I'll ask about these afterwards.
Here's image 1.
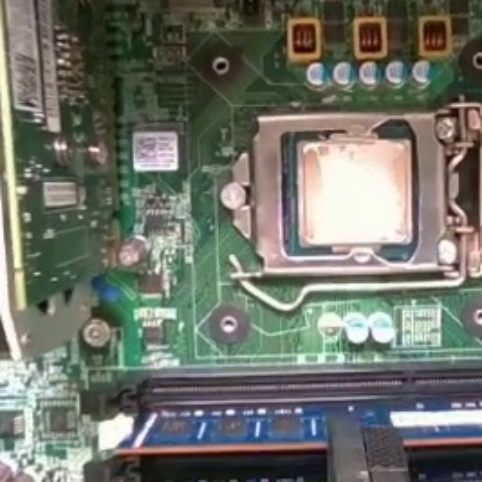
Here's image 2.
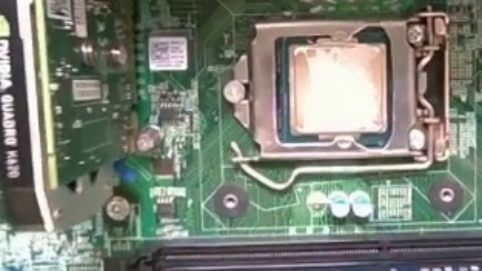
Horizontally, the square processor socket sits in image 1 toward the right.
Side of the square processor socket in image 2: right.
